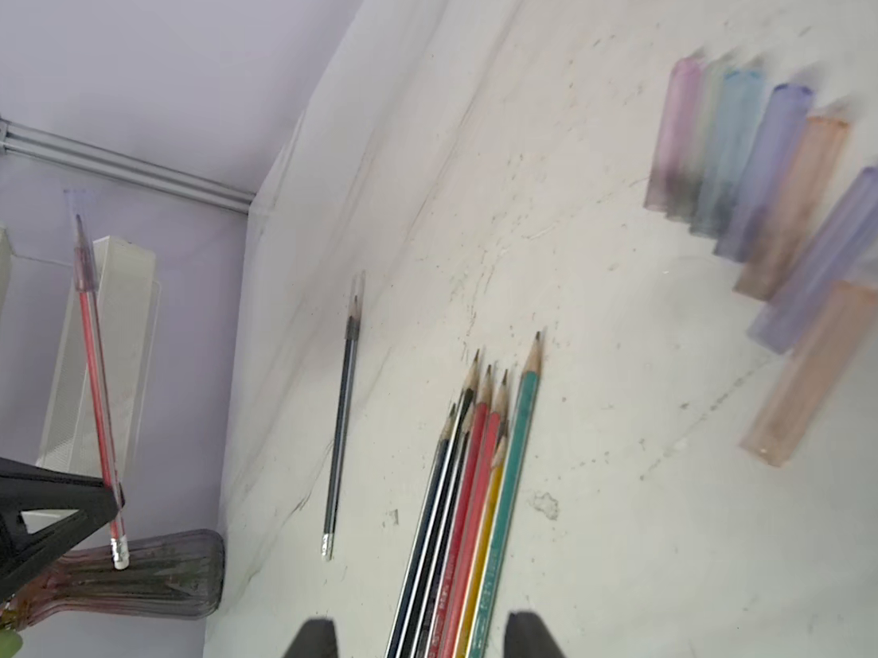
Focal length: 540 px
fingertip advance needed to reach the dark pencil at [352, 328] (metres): 0.31
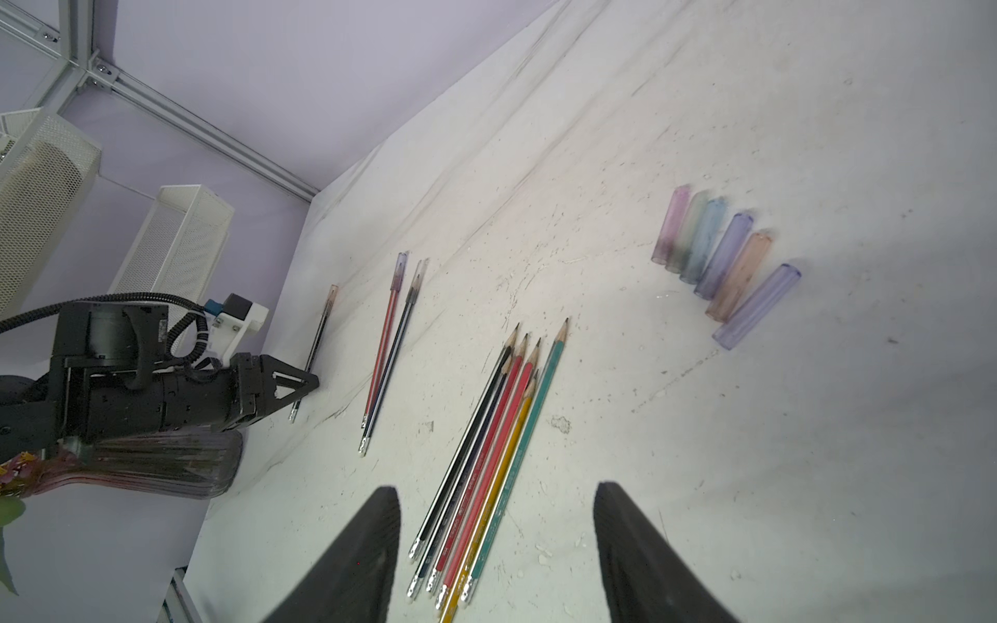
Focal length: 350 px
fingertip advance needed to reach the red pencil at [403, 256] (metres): 0.35
